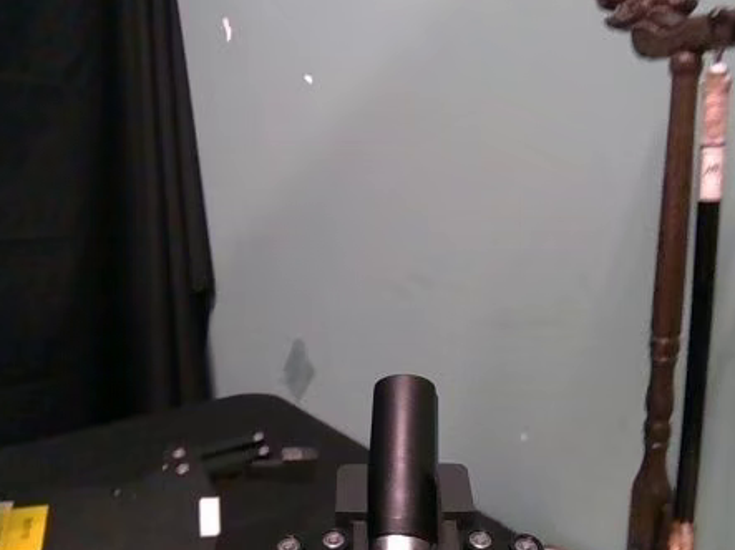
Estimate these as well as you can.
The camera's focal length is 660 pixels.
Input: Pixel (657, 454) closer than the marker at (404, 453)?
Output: no
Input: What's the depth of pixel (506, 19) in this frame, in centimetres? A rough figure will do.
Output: 47 centimetres
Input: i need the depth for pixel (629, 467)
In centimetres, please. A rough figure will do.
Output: 43 centimetres
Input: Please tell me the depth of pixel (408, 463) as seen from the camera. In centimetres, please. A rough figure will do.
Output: 16 centimetres
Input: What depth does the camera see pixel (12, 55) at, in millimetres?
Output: 810 millimetres
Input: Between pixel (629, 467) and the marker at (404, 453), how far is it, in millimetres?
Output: 330 millimetres
